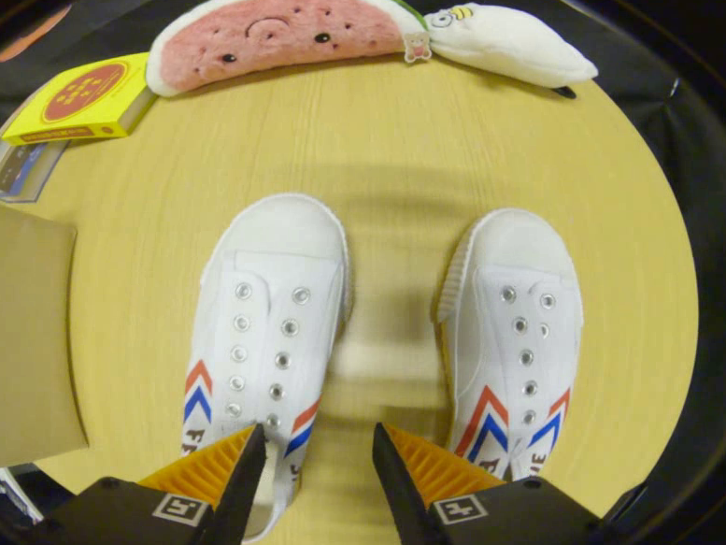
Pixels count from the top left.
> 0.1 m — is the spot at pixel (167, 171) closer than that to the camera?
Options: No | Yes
No
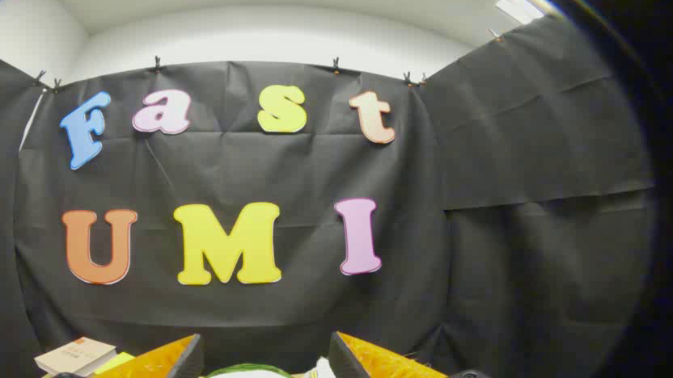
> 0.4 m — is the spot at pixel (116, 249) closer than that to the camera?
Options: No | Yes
No
